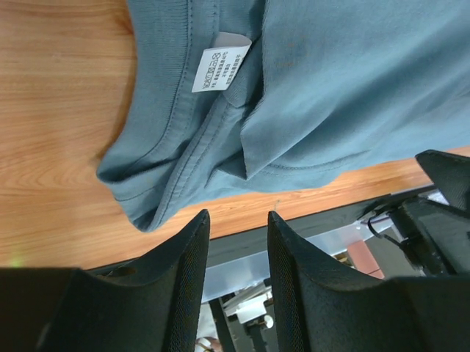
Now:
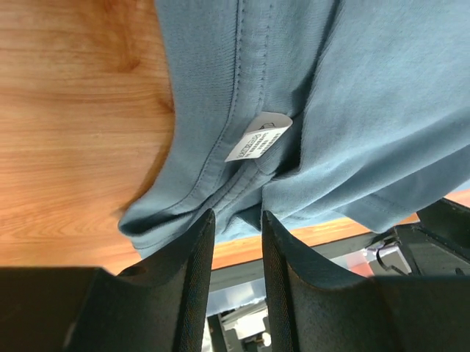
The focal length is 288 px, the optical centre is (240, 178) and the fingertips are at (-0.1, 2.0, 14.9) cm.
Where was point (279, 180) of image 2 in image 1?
[253, 120]
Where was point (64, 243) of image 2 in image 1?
[44, 197]
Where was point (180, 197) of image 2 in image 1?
[154, 140]
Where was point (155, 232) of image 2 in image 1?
[135, 182]
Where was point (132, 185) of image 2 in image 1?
[104, 126]
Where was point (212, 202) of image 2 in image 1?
[189, 150]
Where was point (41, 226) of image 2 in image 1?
[17, 174]
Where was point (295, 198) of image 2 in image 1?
[274, 144]
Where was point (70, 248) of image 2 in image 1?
[52, 205]
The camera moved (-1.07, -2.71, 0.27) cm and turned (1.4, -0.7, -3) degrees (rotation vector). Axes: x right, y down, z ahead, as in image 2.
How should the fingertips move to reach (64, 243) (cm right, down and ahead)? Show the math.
In image 1: (44, 197)
Lens distortion: small
Without the rotation = (44, 197) rotated by (-1.4, 0.7, 3) degrees = (48, 194)
Shift in y = 194 - 243 = -49 px
Pixels from centre = 194 - 178 = 16 px
Depth = (focal length * move down - pixels from centre * move ahead) / shift = (288 * (-2.71) - 16 * 0.27) / (-49) = (-780.48 - 4.32) / (-49) = -784.8 / (-49) = 16.0 cm
Right of the camera ~ -9.9 cm
Down from the camera ~ 3.7 cm
From the fingertips = (right, down, depth) - fingertips = (-9.9, 3.7, 16.0) - (-0.1, 2.0, 14.9) = (-9.8, 1.7, 1.1) cm
Between the fingers? no
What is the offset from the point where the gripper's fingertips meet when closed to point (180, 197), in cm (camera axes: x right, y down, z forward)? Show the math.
In image 1: (154, 140)
Lens distortion: small
Without the rotation = (154, 140) rotated by (-1.4, 0.7, 3) degrees = (160, 143)
Shift in y = 143 - 197 = -54 px
Pixels from centre = 143 - 178 = -35 px
Depth = (focal length * move down - pixels from centre * move ahead) / shift = (288 * (-2.71) - (-35) * 0.27) / (-54) = (-780.48 - (-9.45)) / (-54) = -771.03 / (-54) = 14.3 cm
Right of the camera = (x - centre x) * depth / focal length = (180 - 240) * 14.3 / 288 = -3.0 cm
Down from the camera = (y - centre y) * depth / focal length = (197 - 178) * 14.3 / 288 = 0.9 cm
From the fingertips = (right, down, depth) - fingertips = (-3.0, 0.9, 14.3) - (-0.1, 2.0, 14.9) = (-2.9, -1.1, -0.6) cm
Between the fingers? maybe
